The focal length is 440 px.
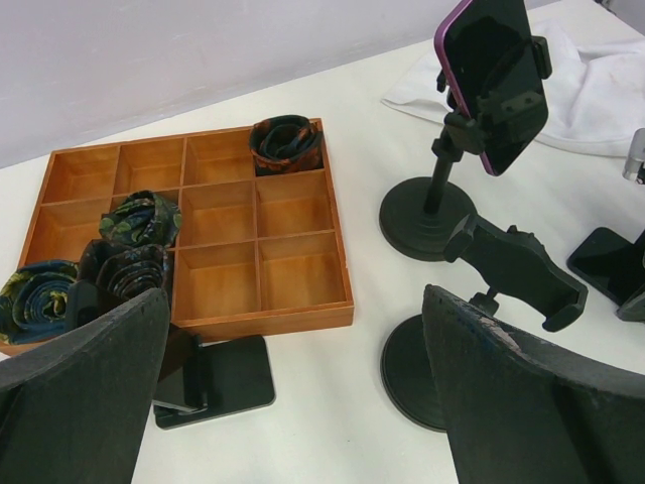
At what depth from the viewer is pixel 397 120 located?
1.996 ft

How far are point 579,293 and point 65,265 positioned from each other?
17.56 inches

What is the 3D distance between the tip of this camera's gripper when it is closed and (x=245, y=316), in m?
0.271

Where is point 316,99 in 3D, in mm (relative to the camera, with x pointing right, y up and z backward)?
(-9, 209, -638)

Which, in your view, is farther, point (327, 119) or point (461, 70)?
point (327, 119)

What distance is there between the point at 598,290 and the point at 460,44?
12.78 inches

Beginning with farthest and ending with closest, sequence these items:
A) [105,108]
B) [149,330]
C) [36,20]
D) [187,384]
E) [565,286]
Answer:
[105,108] → [36,20] → [187,384] → [565,286] → [149,330]

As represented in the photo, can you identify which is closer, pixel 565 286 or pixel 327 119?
pixel 565 286

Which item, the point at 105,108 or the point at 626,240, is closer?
the point at 626,240

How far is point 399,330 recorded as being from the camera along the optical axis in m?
0.433

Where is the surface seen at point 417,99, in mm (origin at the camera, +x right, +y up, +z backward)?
(132, 199, -615)

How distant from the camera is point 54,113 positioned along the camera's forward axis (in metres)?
0.573

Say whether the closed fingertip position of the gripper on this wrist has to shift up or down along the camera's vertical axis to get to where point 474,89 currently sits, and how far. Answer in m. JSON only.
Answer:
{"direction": "up", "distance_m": 0.123}

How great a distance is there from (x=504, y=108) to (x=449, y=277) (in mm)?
203

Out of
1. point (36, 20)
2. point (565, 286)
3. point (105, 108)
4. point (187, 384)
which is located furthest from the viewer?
point (105, 108)

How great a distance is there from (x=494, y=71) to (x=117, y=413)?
0.307 meters

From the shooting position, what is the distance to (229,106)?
2.084 ft

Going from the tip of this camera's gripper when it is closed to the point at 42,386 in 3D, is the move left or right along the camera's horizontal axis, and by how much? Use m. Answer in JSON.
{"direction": "left", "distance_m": 0.039}

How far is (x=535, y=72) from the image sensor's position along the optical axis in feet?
1.080

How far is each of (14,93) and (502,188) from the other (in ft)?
2.048

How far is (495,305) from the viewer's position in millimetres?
302

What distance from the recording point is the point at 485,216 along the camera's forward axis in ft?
1.705

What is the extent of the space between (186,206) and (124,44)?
0.235 metres

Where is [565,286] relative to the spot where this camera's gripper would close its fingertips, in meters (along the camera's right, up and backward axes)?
(0.145, -0.006, -0.099)

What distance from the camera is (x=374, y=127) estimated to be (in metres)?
0.604

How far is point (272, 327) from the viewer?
43.0 cm

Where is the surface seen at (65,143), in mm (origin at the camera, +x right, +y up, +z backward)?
(-376, 143, -612)
